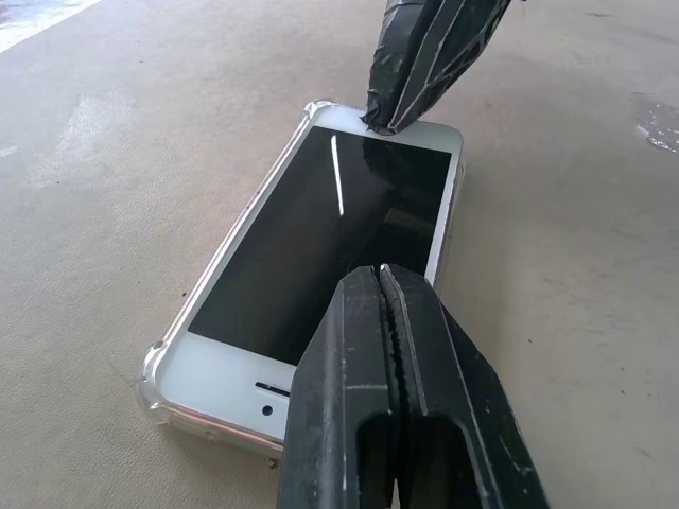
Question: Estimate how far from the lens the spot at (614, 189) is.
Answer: ~16.1 centimetres

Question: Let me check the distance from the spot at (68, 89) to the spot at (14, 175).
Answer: ~4.9 centimetres

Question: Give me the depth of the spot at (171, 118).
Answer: ~16.0 centimetres

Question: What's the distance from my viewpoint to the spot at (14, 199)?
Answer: ~12.9 centimetres

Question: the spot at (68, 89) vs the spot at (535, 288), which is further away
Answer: the spot at (68, 89)

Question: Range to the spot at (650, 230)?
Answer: ~14.9 centimetres

